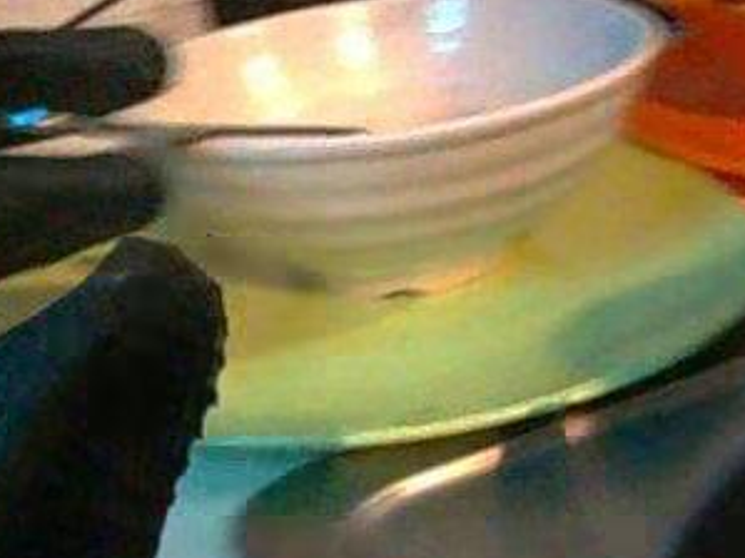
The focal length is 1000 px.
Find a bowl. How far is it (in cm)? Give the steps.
Position in the image: (499, 155)
Edges: (170, 157), (618, 129)
Size in pixels = √((618 - 170)² + (157 - 129)²) = 449 px
Actual size ≈ 11.3 cm
Distance = focal length · actual size / size in pixels = 1000 · 11.3 / 449 = 25.2 cm
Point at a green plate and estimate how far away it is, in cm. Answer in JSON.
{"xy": [649, 260], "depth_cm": 29.1}
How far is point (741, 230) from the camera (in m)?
0.29
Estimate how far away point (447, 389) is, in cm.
24.0
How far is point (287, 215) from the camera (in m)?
0.25
